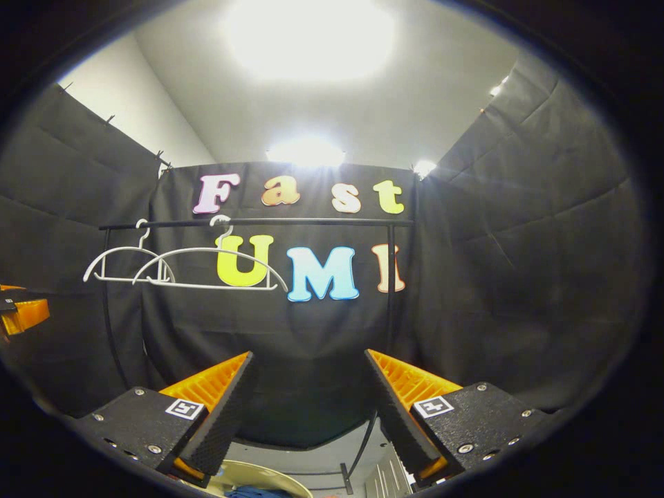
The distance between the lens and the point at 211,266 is 1.067 metres.
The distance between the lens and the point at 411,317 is 1.145 metres.
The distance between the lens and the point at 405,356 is 1.100 metres.
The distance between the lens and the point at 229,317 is 0.969 metres.
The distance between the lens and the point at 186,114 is 1.604 metres.
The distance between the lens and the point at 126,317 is 0.727 metres.
